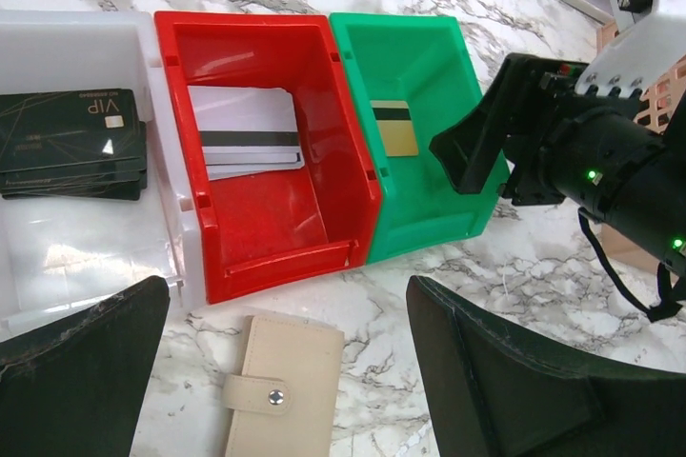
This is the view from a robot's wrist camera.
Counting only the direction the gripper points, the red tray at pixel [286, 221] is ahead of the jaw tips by 14 centimetres.
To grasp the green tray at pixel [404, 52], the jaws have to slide right.
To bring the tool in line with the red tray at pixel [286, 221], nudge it left.
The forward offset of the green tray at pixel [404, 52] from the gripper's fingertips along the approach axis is 27 centimetres.
